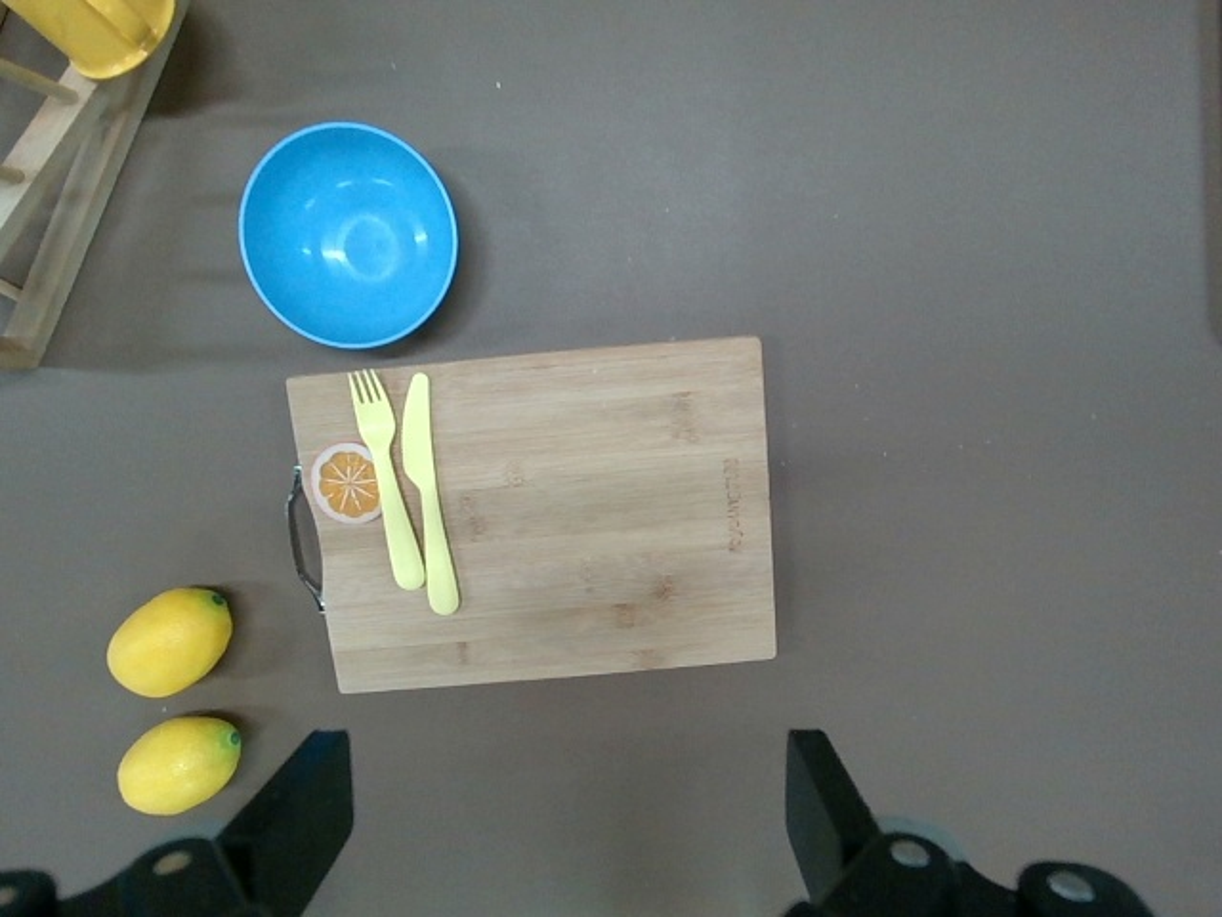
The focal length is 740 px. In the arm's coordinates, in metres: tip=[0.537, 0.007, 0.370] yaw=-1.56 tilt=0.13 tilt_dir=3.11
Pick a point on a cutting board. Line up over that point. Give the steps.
Cutting board: pixel (573, 509)
Going straight down, the gripper lands at: (604, 444)
Error right in the picture ≈ -0.023 m
Error up in the picture ≈ -0.046 m
Picture right, in the arm's axes = (cos(yaw), sin(yaw)) = (cos(-1.56), sin(-1.56)) = (0.011, -1.000)
Picture up, in the arm's axes = (-sin(yaw), cos(yaw)) = (1.000, 0.011)
Move = error right * picture right + error up * picture up = -0.023 * (0.011, -1.000) + (-0.046) * (1.000, 0.011) = (-0.046, 0.022) m
Target = tip + move = (0.537, 0.007) + (-0.046, 0.022) = (0.491, 0.029) m
Length of the move = sqrt((-0.046)^2 + 0.022^2) = 0.051 m
Lined up already (within 0.02 m)? 0.051 >= 0.02, so no
